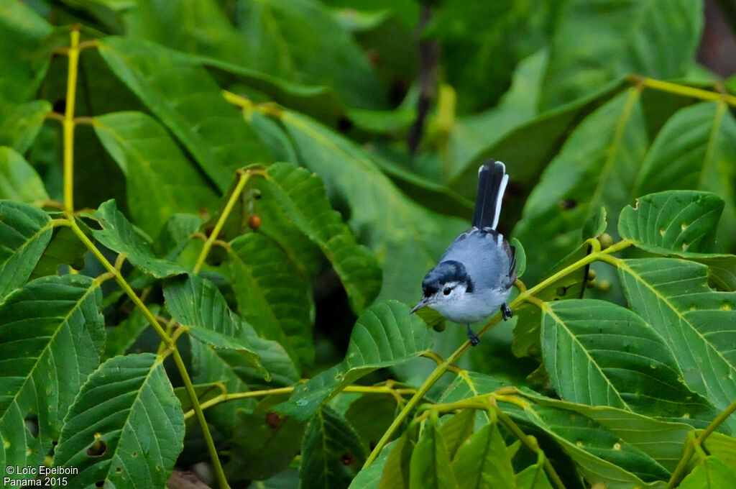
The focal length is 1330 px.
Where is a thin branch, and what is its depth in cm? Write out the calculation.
Position in the image: (70, 120)
Edge pixels: (67, 210), (75, 24)
Span in pixels = sqrt((75 - 67)^2 + (210 - 24)^2) = 186 px
Real span ≈ 8.5 cm
Depth = focal length * real span / span in pixels = 1330 * 8.5 / 186 = 60.8 cm
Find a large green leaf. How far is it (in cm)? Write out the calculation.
Position in the image: (375, 208)
Edge pixels: (292, 112), (428, 268)
Span in pixels = sqrt((428 - 292)^2 + (268 - 112)^2) = 207 px
Real span ≈ 10.2 cm
Depth = focal length * real span / span in pixels = 1330 * 10.2 / 207 = 65.5 cm
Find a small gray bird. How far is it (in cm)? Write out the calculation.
Position in the image: (474, 262)
Edge pixels: (470, 342), (501, 162)
Span in pixels = sqrt((501 - 470)^2 + (342 - 162)^2) = 183 px
Real span ≈ 8.2 cm
Depth = focal length * real span / span in pixels = 1330 * 8.2 / 183 = 59.6 cm
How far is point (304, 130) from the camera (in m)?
0.671
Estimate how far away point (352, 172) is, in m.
0.665
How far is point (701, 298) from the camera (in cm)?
48.2
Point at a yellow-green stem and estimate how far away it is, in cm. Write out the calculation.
Position in the image: (481, 332)
Edge pixels: (364, 464), (626, 239)
Span in pixels = sqrt((626 - 364)^2 + (464 - 239)^2) = 345 px
Real span ≈ 12.2 cm
Depth = focal length * real span / span in pixels = 1330 * 12.2 / 345 = 47.0 cm
